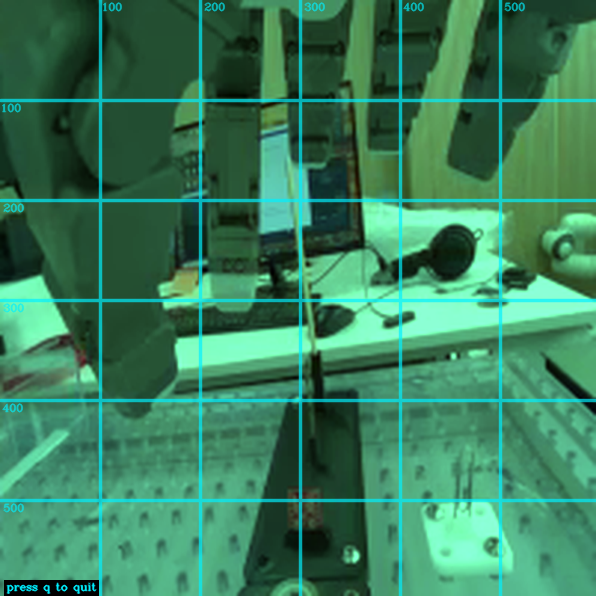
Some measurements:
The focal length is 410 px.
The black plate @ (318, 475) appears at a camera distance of 28.1 cm.
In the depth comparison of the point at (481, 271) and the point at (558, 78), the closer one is the point at (481, 271).
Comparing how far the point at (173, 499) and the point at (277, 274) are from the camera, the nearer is the point at (173, 499).
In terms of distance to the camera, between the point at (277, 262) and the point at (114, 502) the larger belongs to the point at (277, 262).
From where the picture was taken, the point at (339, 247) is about 102.4 cm away.
